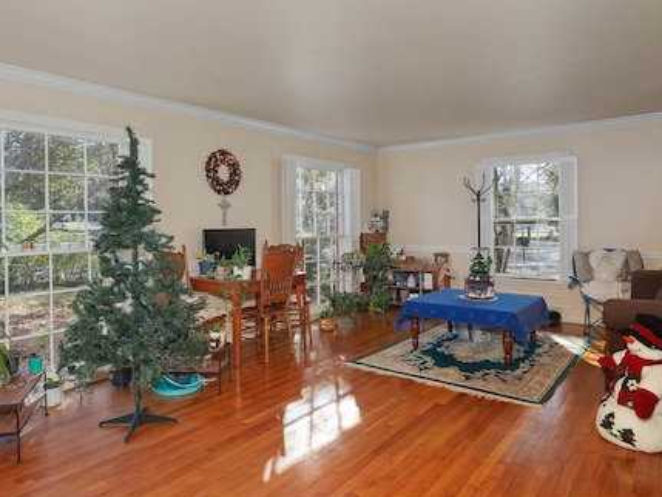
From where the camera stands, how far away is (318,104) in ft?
15.5

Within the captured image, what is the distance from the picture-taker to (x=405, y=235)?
7.65 metres

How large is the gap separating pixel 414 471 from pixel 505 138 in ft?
16.9

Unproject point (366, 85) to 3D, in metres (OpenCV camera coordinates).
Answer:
(0.30, -1.42, 4.14)

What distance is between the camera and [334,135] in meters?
6.48

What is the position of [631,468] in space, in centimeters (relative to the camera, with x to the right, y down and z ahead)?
(161, 118, 277)

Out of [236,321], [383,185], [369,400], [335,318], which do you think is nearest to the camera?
[369,400]

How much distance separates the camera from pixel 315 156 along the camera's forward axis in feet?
21.2

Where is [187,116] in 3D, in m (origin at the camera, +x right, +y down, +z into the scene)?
(-1.47, -1.35, 4.73)

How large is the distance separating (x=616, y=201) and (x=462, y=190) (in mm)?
1876

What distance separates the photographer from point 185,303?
333 cm

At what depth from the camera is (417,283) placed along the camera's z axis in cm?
679

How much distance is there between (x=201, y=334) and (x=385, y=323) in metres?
2.93

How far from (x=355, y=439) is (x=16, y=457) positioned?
2.01 metres

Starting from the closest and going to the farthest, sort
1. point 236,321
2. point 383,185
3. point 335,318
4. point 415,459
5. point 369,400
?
point 415,459 < point 369,400 < point 236,321 < point 335,318 < point 383,185

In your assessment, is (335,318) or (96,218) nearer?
(96,218)

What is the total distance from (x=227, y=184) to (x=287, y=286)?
132cm

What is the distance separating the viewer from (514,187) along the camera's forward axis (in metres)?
6.72

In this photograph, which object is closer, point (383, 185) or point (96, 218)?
point (96, 218)

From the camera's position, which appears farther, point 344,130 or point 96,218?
point 344,130

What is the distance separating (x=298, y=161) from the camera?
607 centimetres

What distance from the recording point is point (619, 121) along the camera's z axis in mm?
5817

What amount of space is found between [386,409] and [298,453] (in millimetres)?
867
